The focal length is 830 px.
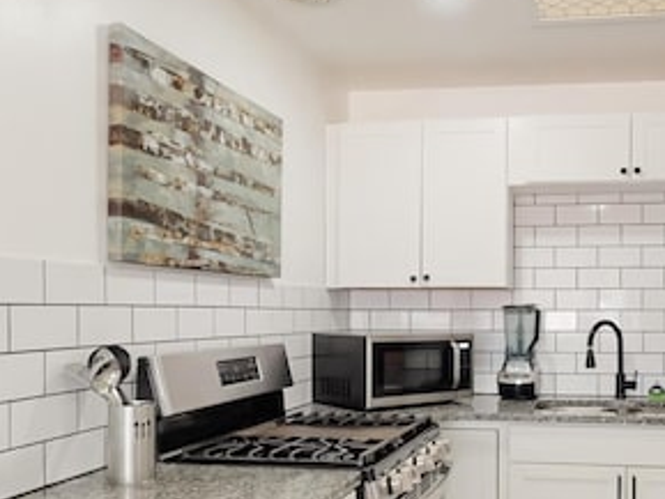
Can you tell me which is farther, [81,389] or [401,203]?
[401,203]

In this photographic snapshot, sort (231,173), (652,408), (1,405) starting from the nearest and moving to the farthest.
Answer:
(1,405) < (231,173) < (652,408)

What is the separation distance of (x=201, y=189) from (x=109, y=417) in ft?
2.74

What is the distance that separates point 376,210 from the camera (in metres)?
3.74

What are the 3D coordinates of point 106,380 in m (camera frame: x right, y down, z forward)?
(-0.51, 0.30, 1.96)

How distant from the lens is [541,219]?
3.80m

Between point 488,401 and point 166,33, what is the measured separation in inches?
79.1

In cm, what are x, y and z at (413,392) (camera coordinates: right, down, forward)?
(34, 59, 338)

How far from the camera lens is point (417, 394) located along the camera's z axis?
134 inches

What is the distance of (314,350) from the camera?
3525 mm

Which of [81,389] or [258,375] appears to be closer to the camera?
[81,389]

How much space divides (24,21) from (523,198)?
2485 mm

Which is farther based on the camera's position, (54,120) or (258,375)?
(258,375)

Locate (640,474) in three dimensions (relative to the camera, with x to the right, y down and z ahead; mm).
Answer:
(1169, 856, 2975)

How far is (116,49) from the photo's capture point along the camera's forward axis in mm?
2160

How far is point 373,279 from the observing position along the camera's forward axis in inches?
147

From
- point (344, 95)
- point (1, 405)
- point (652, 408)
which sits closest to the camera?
point (1, 405)

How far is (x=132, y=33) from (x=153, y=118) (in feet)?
0.70

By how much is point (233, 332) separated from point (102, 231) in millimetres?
781

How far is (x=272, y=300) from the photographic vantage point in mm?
3175

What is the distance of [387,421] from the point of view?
2.84 metres

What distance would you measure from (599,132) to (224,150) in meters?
1.66

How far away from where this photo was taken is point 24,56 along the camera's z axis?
1902 millimetres
